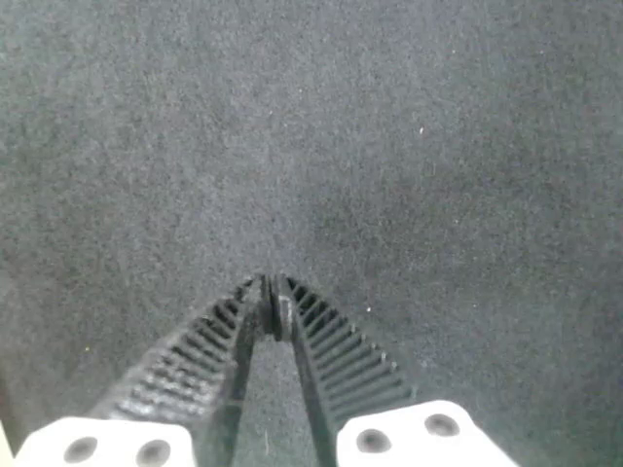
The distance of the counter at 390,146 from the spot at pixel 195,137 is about 6.6 centimeters.
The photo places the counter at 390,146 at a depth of 14.6 centimeters.
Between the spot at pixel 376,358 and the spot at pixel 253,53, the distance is 10.6 centimeters.
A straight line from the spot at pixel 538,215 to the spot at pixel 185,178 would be 11.7 centimeters long.
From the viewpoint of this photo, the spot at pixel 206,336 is 9.9 centimeters away.
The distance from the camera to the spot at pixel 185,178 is 15.0 centimeters.
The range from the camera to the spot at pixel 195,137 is 14.9 centimeters.
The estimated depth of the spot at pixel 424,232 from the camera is 14.7 centimeters.
